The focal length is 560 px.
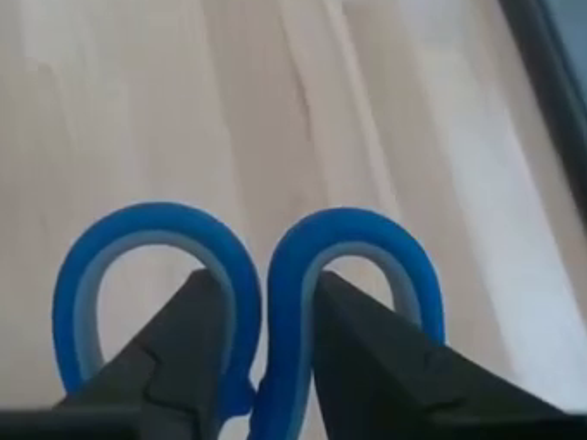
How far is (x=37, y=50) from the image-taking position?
0.24 metres

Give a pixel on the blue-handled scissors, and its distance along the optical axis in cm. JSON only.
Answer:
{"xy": [246, 335], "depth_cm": 10.0}

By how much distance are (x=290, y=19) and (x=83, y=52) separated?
0.12m

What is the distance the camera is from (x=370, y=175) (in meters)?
0.32

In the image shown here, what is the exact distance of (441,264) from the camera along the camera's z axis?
0.32 meters

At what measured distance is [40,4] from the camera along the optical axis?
0.802 feet

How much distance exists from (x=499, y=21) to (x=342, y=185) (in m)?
0.21

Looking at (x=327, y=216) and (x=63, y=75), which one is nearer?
(x=327, y=216)

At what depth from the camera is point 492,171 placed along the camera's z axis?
14.44 inches

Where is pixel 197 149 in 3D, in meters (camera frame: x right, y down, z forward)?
(-0.046, -0.034, 0.265)

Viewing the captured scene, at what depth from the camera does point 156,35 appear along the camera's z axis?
27.2cm

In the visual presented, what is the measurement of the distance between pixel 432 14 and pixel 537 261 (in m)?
0.17

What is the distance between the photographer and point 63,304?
0.10 m

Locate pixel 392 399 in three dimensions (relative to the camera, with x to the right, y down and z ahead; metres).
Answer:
(0.011, 0.020, 0.067)

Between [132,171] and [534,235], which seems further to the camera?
[534,235]

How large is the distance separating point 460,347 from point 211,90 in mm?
183

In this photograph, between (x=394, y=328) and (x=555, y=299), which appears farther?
(x=555, y=299)

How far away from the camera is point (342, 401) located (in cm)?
8.1
